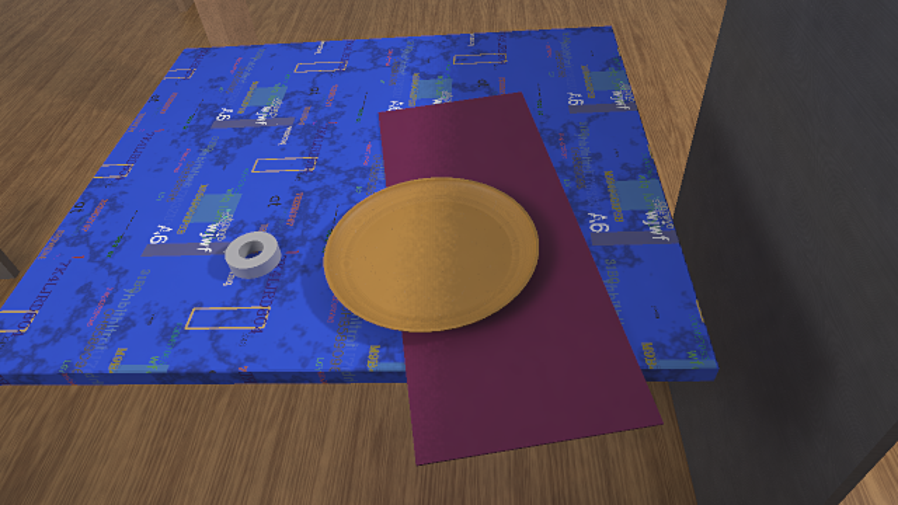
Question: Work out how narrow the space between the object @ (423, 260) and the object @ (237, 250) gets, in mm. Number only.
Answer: 64

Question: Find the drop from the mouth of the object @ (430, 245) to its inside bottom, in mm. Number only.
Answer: 15

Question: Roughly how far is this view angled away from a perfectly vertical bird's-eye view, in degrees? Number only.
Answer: 45

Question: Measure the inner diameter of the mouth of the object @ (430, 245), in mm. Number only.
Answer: 255

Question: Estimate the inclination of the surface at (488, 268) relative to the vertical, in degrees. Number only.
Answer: 90

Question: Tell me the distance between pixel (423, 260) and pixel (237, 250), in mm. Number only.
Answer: 236

